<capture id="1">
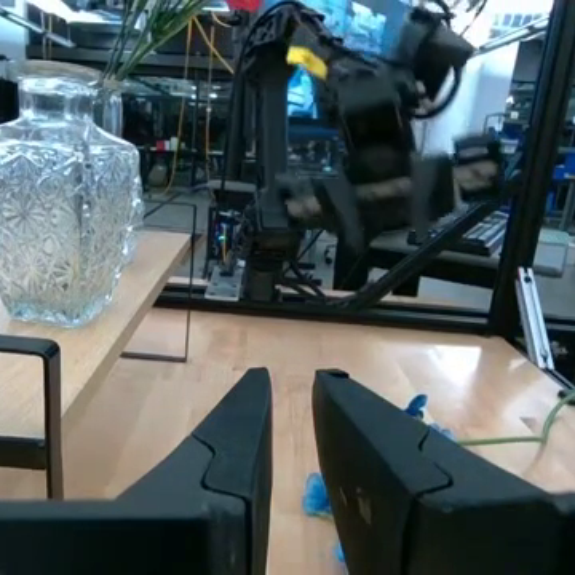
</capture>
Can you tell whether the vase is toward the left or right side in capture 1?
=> left
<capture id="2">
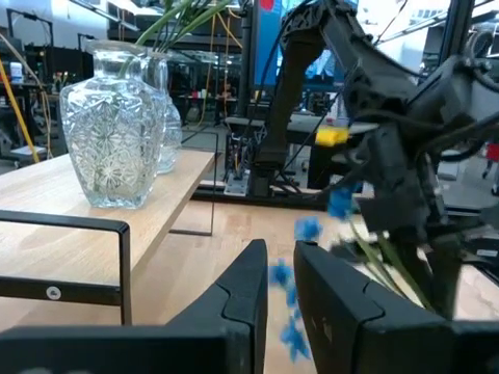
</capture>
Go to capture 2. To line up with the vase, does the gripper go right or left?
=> left
